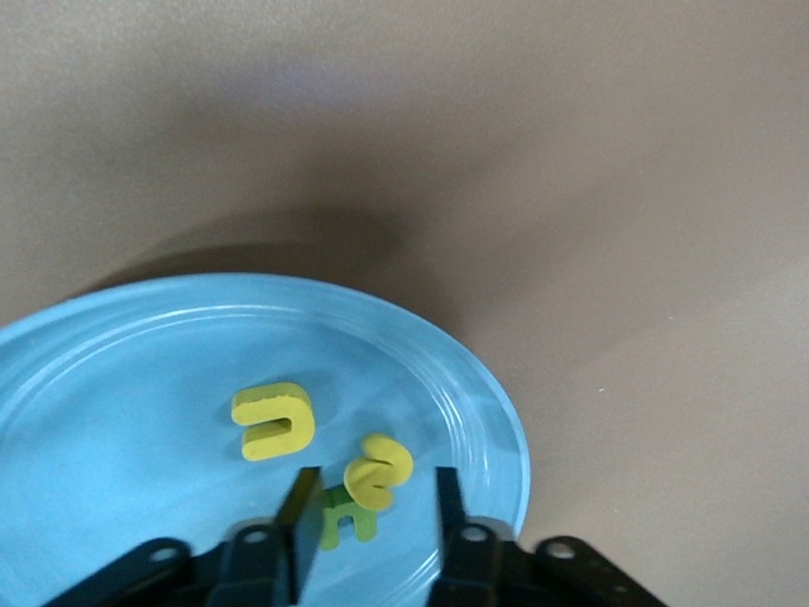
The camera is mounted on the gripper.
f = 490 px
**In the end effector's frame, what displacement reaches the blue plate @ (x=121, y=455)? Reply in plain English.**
8.1 centimeters to the left, 1.6 centimeters up and 0.9 centimeters back in the hand's frame.

